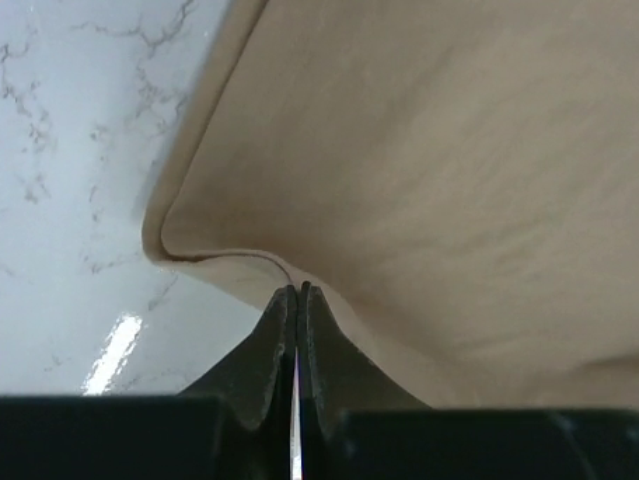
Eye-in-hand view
<question>So which is further, the point at (x=479, y=169) or the point at (x=229, y=134)?</question>
<answer>the point at (x=479, y=169)</answer>
<question>Could you figure out which of the point at (x=182, y=55) and the point at (x=126, y=263) is farther away?</question>
<answer>the point at (x=126, y=263)</answer>
<question>How far back from the lens is the point at (x=400, y=20)?</question>
<answer>20.0 centimeters</answer>
<question>From where this photo was taken, how far away is the point at (x=303, y=256)?</question>
<answer>24.9 centimeters</answer>
<question>Along the viewing direction, how far away is the point at (x=405, y=4)?</question>
<answer>19.8 centimeters</answer>
<question>Tell me the distance between the point at (x=405, y=4) and the point at (x=182, y=55).</question>
<answer>8.2 centimeters</answer>
